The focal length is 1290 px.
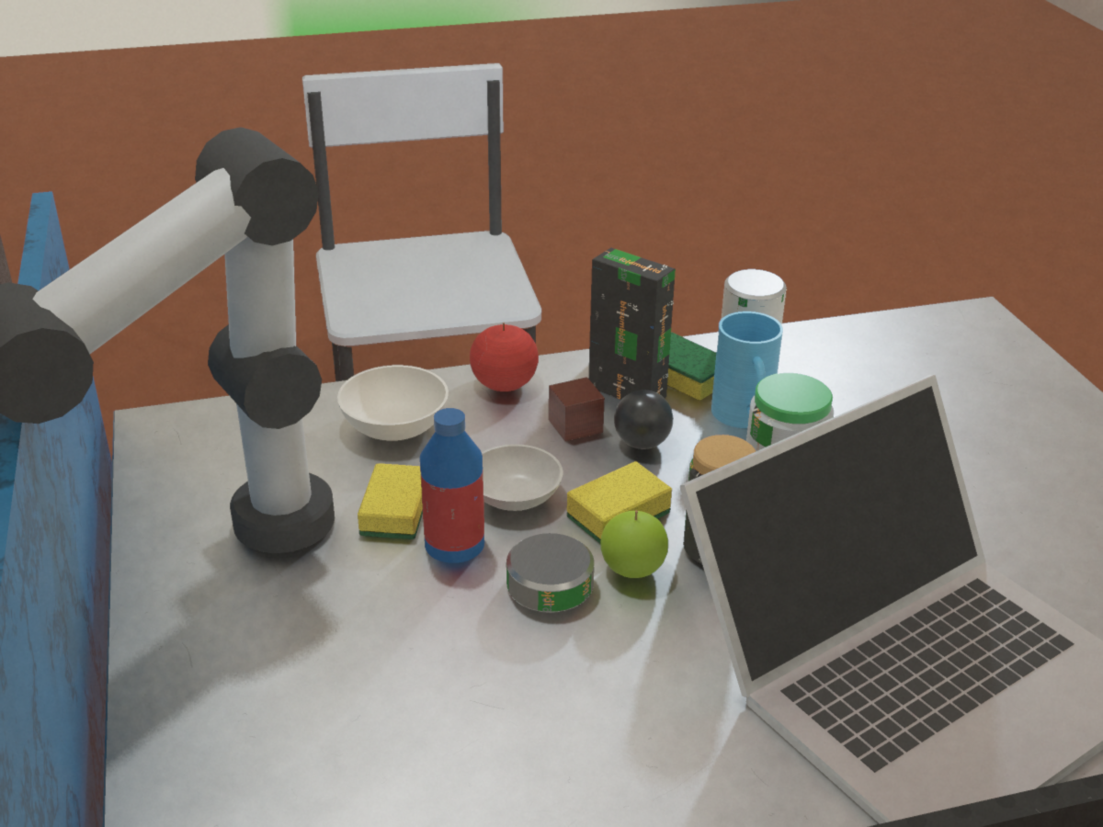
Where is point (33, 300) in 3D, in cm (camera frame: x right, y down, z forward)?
(-39.5, -8.7, 98.5)

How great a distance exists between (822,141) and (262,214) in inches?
151.44

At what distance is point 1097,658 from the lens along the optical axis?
1.171 meters

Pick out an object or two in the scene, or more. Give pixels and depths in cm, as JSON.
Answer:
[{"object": "bottle", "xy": [452, 491], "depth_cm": 124.2}, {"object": "cube", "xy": [575, 409], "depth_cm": 145.1}]

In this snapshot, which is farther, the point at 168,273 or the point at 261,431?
the point at 261,431

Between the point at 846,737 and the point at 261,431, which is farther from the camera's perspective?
the point at 261,431

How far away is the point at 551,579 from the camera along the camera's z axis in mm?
1219

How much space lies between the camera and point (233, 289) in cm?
117.0

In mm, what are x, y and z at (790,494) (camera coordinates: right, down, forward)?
(214, 73, 1161)

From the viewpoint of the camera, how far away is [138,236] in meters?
1.040

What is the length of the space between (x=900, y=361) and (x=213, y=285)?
2.538m

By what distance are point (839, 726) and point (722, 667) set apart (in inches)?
4.82

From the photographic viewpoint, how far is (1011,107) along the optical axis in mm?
4980

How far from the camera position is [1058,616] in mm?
1217

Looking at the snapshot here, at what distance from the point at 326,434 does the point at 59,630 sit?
0.483 m

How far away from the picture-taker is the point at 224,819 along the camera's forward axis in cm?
102.8

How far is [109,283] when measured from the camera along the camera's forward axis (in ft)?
3.311

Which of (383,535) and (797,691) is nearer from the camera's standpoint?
(797,691)
